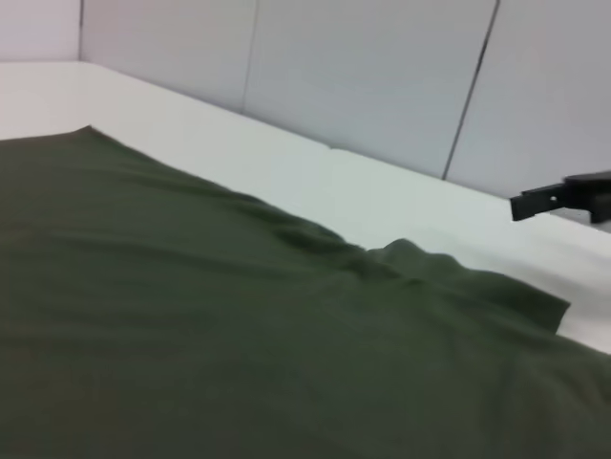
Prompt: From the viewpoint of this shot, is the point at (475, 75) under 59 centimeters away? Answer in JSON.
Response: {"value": false}

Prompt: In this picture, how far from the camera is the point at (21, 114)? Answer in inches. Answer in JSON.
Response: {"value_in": 30.3}

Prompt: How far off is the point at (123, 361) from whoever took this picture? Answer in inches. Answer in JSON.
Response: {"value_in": 13.9}

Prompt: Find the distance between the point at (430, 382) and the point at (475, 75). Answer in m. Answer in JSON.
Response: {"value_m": 0.547}

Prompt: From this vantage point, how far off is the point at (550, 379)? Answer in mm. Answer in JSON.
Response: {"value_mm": 417}

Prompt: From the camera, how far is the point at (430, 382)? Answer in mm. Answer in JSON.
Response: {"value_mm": 391}

